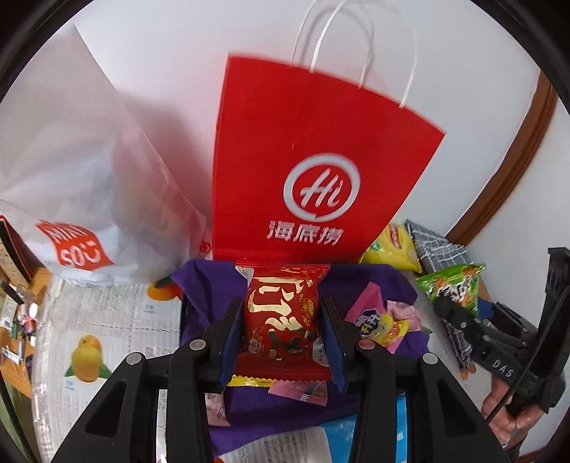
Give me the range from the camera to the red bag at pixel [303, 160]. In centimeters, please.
It's roughly 19.2 cm from the lens.

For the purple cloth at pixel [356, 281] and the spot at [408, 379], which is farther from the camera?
The purple cloth at pixel [356, 281] lies farther out.

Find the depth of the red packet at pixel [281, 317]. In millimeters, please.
The depth is 105 mm.

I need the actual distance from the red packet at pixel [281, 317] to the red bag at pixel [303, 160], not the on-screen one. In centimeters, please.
Estimated: 14.5 cm.

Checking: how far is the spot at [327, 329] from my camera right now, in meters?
Roughly 0.095 m.

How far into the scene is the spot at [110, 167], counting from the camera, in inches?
Roughly 4.9 in.

